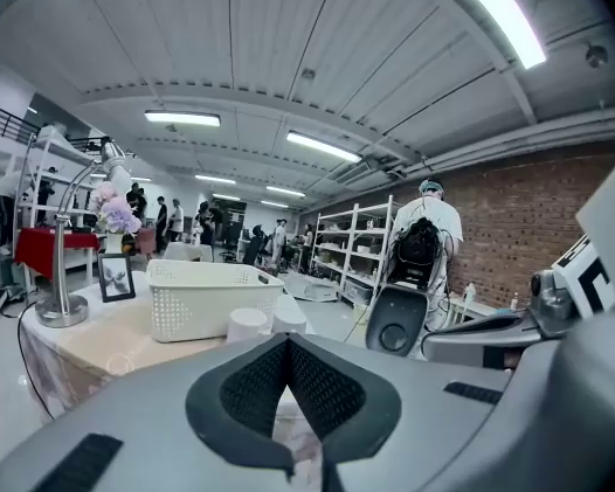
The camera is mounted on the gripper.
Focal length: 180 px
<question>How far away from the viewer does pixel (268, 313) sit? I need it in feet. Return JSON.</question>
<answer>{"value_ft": 1.5}</answer>
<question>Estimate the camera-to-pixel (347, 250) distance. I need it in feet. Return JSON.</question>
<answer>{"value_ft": 11.5}</answer>
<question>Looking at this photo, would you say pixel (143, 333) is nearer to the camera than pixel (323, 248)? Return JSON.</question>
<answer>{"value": true}</answer>
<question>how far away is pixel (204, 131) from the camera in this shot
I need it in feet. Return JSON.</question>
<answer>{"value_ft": 8.9}</answer>
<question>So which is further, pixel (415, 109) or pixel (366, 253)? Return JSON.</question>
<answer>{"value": "pixel (366, 253)"}</answer>
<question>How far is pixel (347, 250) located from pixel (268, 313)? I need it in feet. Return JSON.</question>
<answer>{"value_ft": 10.4}</answer>
